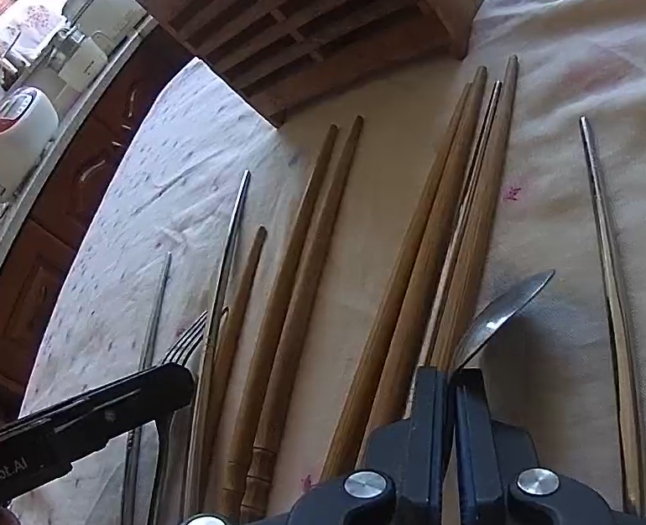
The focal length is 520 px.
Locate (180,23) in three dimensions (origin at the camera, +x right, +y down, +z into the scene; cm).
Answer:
(-8.8, -13.4, 26.9)

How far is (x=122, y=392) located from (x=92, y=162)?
4.082 ft

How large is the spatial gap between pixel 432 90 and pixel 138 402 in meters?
0.180

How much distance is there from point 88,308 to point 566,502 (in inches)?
14.38

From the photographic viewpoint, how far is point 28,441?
0.167m

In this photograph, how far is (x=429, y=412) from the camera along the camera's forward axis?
0.327 ft

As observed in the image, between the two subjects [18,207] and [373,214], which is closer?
[373,214]

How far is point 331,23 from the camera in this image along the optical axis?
0.237 metres

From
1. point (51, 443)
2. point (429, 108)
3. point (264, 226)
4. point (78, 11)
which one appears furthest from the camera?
point (78, 11)

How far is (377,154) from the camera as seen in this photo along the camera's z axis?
20.9 centimetres

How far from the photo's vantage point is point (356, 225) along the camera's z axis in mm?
192

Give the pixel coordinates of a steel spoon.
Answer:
(507, 311)

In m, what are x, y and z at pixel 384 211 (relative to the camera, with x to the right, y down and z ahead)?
(0.022, -0.018, 0.185)

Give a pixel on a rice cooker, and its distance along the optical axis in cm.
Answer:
[12,135], 118.1 cm

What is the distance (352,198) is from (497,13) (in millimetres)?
113

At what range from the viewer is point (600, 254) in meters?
0.119

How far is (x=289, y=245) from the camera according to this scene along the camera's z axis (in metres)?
0.211

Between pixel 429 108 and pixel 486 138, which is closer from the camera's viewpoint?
pixel 486 138

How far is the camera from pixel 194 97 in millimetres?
467
